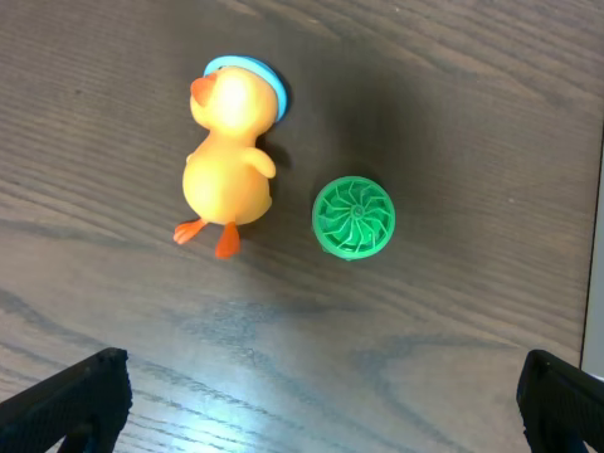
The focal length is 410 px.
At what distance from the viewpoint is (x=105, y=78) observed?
0.936 feet

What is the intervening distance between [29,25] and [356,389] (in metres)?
0.332

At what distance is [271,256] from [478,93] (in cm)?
19.4

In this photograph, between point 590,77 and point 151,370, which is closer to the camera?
point 151,370

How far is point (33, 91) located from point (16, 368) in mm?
180

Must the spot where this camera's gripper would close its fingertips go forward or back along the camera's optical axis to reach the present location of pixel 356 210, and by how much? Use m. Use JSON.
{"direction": "forward", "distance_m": 0.152}

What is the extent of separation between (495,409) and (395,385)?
2.69 inches

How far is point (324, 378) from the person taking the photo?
10.19 inches

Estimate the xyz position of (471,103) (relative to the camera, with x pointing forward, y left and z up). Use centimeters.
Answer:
(29.6, -12.5, 9.0)

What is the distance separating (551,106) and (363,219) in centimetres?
18.2

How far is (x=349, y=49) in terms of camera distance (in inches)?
11.73

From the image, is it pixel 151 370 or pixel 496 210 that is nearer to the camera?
pixel 151 370

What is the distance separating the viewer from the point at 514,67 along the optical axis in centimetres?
30.2

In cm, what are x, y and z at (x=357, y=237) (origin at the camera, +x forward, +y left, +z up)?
(24.6, -3.4, -0.6)

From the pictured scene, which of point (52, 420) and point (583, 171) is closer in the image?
point (52, 420)

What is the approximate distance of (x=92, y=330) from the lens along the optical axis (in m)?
0.257

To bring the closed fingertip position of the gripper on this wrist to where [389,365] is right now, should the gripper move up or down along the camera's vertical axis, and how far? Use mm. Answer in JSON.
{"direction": "down", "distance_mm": 56}

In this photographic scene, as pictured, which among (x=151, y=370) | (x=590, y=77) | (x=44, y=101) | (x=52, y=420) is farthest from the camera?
(x=590, y=77)

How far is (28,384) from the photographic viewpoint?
251mm

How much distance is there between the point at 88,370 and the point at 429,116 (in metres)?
0.272

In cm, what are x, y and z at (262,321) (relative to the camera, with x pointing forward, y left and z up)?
(26.3, 2.5, -6.1)

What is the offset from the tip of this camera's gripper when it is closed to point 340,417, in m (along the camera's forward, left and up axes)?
(0.160, -0.021, -0.086)

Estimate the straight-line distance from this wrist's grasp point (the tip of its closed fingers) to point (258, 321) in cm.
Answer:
17.3

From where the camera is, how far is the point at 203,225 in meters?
0.262

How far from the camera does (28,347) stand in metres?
0.254

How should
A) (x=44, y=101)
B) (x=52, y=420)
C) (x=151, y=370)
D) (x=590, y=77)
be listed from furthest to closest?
1. (x=590, y=77)
2. (x=44, y=101)
3. (x=151, y=370)
4. (x=52, y=420)

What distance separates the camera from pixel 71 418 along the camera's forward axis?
7.8cm
